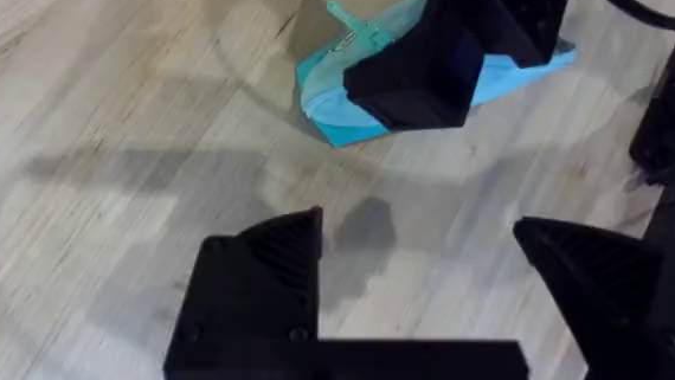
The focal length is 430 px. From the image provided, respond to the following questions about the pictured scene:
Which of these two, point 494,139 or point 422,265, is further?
point 494,139

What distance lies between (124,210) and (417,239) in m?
0.246

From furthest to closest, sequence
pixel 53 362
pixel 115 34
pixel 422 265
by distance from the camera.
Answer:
pixel 422 265 > pixel 115 34 > pixel 53 362

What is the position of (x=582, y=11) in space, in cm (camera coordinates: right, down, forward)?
(27.1, -19.9, 48.8)

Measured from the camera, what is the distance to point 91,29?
312mm

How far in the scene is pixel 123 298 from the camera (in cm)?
30.8

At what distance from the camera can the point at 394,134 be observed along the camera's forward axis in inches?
15.55

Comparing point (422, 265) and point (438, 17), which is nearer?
point (438, 17)

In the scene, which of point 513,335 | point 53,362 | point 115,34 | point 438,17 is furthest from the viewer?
point 513,335

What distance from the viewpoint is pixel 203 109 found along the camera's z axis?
33.6 cm

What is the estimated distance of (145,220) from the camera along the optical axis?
316 millimetres

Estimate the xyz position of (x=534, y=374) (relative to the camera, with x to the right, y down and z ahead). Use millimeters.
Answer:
(195, 183, 433)

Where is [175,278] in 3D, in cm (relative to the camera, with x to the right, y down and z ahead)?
(-12.2, 6.7, 32.1)

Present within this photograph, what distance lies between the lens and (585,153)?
477 millimetres

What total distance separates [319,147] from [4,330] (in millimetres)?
260

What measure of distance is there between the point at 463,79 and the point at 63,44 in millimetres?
279

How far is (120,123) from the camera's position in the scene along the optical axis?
1.032 feet

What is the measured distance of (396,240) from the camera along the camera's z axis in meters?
0.389

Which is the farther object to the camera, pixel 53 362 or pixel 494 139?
pixel 494 139

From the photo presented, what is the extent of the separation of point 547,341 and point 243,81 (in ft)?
1.272

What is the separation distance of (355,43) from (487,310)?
279mm

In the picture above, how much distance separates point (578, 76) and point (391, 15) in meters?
0.280

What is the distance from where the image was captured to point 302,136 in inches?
14.31
